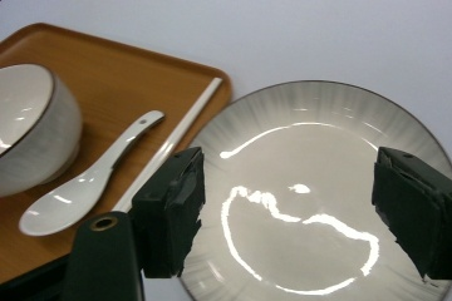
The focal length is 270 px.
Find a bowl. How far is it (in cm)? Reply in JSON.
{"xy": [42, 127], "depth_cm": 19.4}
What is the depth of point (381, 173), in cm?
9.3
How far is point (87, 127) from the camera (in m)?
0.27
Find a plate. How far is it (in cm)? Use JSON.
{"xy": [294, 241], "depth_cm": 17.9}
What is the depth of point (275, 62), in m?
0.28
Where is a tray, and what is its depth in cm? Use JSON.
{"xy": [126, 80], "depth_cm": 30.1}
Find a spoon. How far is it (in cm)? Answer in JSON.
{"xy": [65, 203], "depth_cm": 21.1}
